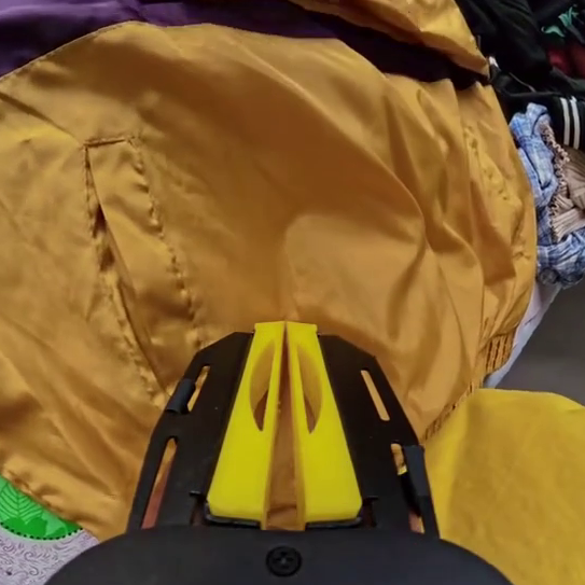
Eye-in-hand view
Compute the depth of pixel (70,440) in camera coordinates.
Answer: 0.118 m
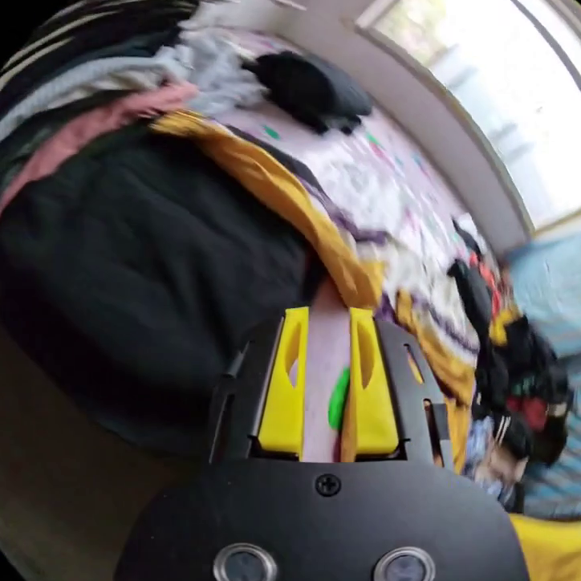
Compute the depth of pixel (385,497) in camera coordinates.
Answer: 0.036 m
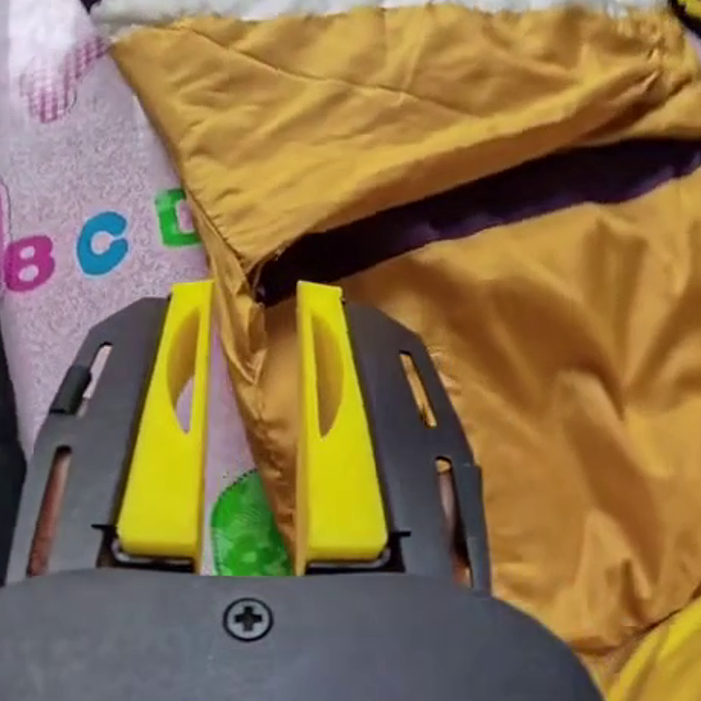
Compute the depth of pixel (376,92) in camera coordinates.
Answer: 0.282 m
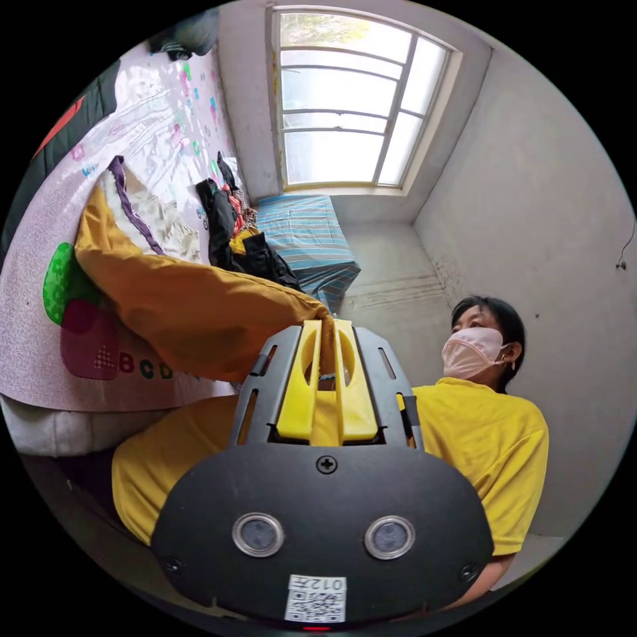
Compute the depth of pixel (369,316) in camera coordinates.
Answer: 2.708 m
